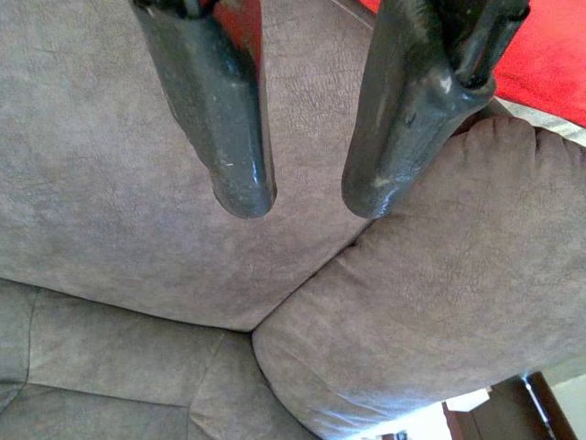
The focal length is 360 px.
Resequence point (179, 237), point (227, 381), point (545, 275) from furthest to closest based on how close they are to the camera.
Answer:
1. point (227, 381)
2. point (179, 237)
3. point (545, 275)

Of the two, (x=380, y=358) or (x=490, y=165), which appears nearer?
(x=490, y=165)

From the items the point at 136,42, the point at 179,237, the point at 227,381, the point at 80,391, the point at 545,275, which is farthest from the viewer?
the point at 227,381

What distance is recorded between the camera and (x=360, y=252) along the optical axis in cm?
44.3

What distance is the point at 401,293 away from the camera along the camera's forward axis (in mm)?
405

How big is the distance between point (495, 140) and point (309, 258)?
0.829 ft

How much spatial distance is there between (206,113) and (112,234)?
0.412m

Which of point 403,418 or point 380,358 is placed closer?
point 380,358

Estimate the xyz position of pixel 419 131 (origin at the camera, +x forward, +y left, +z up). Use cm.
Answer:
(6.3, -2.2, 1.5)

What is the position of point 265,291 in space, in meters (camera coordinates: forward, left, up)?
(0.530, 0.044, -0.106)

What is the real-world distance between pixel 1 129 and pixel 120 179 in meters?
0.106

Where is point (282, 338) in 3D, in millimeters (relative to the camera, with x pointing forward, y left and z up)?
(574, 22, -190)

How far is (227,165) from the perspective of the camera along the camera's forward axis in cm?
7.3

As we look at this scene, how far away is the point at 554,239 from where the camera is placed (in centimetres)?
31.6

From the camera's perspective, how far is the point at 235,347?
0.615 m

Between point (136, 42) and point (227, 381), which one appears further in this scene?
point (227, 381)

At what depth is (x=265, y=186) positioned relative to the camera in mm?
85

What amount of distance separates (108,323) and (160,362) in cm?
9.8

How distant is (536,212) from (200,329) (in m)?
0.504

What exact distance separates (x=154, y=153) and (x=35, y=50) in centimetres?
11.7

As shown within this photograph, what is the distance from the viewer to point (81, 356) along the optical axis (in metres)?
0.512

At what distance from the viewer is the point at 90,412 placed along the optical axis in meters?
0.497

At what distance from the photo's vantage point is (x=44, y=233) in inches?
16.53
